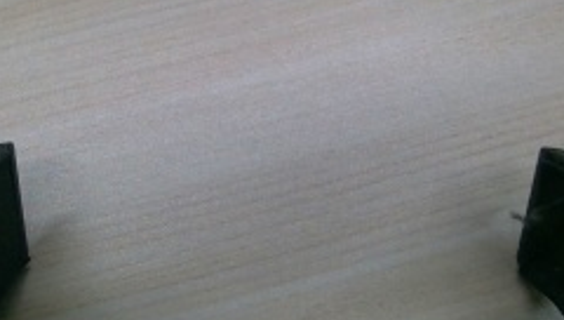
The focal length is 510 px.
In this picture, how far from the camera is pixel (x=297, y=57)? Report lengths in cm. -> The camera is 12 cm from pixel (x=297, y=57).
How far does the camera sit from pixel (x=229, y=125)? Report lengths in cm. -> The camera is 11 cm from pixel (x=229, y=125).
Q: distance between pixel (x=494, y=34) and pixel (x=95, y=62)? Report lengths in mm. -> Best guess: 97 mm.
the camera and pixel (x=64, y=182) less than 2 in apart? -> No
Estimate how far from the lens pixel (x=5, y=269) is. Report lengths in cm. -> About 8 cm from the camera.
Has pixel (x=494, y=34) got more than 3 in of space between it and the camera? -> Yes
